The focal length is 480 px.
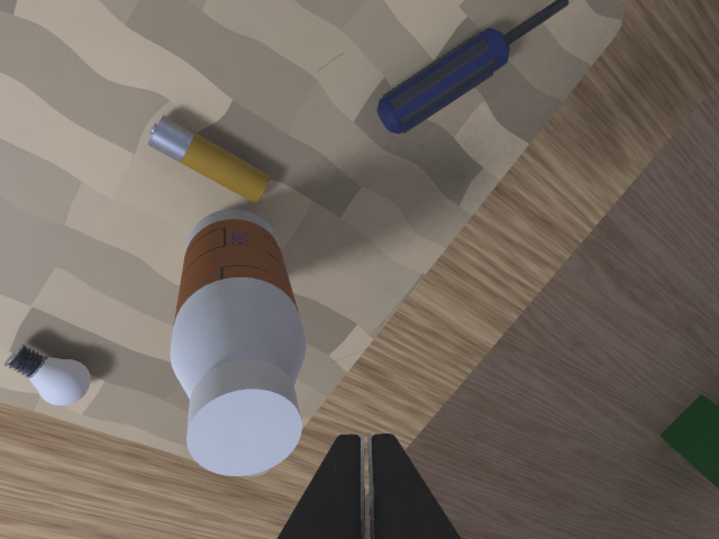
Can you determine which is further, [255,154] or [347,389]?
[347,389]

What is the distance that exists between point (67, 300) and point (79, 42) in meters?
0.114

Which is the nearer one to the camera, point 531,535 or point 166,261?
point 166,261

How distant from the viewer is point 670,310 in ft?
4.179

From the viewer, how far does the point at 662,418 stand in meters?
1.473

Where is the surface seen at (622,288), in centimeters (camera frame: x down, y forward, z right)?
(4.6, 119.4, 65.6)

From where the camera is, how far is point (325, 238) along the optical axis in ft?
0.807

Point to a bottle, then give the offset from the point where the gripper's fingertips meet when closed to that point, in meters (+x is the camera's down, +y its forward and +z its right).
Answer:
[237,345], offset (-0.023, 0.013, -0.037)

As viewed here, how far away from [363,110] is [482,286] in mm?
127

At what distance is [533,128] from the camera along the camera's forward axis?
0.819 ft

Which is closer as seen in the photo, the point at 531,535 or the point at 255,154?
the point at 255,154

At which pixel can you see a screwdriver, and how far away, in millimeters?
(454,74), 209 millimeters

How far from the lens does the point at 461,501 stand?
4.570 ft

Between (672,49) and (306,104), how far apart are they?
19.6 centimetres

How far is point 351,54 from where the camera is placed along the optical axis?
0.212 metres

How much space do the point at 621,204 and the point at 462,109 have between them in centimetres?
100.7

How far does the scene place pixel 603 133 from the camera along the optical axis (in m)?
0.262

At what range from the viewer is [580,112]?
0.831 ft

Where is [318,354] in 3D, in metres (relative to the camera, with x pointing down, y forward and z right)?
(0.049, 0.276, -0.024)

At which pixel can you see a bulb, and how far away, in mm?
(52,375), 221 mm

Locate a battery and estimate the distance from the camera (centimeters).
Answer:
(208, 158), 20.1 centimeters
